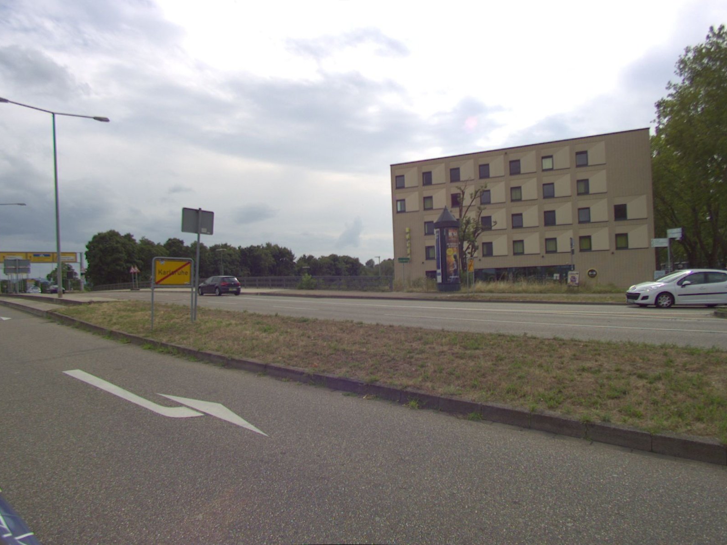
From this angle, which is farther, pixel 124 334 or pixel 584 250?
pixel 584 250

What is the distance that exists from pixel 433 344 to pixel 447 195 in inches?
1768

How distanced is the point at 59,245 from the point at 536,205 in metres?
41.8

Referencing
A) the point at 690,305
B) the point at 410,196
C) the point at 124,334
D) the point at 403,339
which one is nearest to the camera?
the point at 403,339

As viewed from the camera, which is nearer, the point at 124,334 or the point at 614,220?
the point at 124,334

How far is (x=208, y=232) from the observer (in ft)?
38.6

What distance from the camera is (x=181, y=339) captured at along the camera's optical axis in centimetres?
951

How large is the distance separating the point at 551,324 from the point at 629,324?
1.79 metres

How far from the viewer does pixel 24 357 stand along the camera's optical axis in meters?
8.54

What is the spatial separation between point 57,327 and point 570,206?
4488 cm

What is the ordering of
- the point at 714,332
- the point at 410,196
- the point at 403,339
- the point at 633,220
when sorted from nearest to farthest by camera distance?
the point at 403,339, the point at 714,332, the point at 633,220, the point at 410,196

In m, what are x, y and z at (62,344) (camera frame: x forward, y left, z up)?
(10.28, 6.98, -1.62)

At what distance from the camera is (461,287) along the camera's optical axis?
101ft

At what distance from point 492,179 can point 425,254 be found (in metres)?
10.6

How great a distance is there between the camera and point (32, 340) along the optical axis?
10967 millimetres

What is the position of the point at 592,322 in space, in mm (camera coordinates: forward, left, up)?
(11524, -5703, -1220)

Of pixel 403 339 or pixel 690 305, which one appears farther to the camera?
pixel 690 305

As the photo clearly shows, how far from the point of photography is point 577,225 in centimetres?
4594

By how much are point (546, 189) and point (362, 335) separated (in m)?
47.5

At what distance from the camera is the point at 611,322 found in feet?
38.1

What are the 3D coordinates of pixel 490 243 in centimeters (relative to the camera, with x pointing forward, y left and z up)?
(4910, -1353, 302)

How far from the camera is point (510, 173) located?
161 ft

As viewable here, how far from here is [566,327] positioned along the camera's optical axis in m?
10.3
